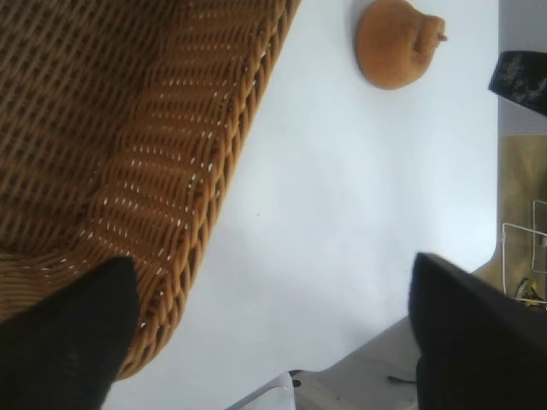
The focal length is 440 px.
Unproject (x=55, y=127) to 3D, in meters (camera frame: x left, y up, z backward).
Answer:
(0.119, 0.035, -0.237)

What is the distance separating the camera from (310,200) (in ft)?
1.304

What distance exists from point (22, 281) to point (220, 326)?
0.549ft

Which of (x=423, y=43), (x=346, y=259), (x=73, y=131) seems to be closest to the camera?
(x=73, y=131)

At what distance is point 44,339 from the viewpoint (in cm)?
7.7

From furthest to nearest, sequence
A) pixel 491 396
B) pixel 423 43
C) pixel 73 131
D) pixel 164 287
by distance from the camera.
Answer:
pixel 423 43
pixel 73 131
pixel 164 287
pixel 491 396

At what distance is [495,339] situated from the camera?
0.083 m

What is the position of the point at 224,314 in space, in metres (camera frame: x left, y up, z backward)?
(0.043, -0.095, -0.346)

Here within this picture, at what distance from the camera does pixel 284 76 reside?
36.1 cm

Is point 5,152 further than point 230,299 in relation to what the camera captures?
No

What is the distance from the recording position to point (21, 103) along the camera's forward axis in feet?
0.736

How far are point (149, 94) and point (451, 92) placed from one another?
40.7cm

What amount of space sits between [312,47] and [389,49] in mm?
72

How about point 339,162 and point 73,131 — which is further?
point 339,162

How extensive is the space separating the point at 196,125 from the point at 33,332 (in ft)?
0.530

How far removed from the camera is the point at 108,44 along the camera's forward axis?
250 mm

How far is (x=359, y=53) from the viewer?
0.411m

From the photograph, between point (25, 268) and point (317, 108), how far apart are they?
259 mm

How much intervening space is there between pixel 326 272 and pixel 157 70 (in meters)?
0.248

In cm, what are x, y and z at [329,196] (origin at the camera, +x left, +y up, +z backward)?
(-4.7, -0.3, -41.4)

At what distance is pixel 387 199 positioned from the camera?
47.6cm

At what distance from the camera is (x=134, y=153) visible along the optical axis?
0.248m

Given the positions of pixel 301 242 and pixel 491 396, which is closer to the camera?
pixel 491 396
